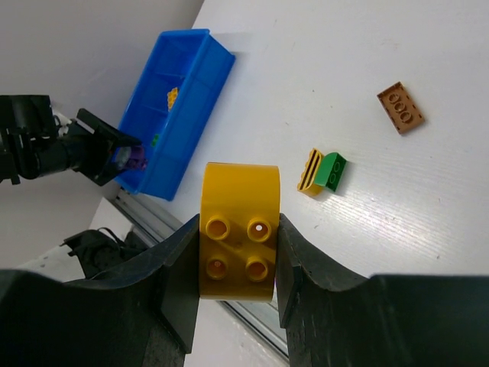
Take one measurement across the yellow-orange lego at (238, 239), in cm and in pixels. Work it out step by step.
True span: about 5.6 cm
Endpoints: (235, 299), (242, 165)
Span in pixels = sqrt((242 - 235)^2 + (299 - 165)^2) = 134 px
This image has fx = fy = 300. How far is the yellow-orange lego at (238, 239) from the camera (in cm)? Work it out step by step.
Distance = focal length * true span / span in pixels = 300 * 5.6 / 134 = 12.5 cm
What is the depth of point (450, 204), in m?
0.32
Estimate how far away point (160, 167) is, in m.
0.58
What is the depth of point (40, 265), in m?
0.47
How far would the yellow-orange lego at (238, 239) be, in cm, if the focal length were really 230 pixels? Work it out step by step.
Distance = focal length * true span / span in pixels = 230 * 5.6 / 134 = 9.6 cm
